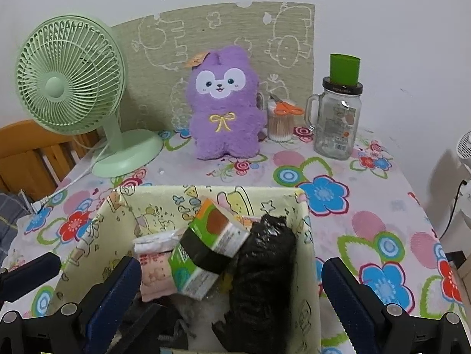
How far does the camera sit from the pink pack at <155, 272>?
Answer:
21.1 cm
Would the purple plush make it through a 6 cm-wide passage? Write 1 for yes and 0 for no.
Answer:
0
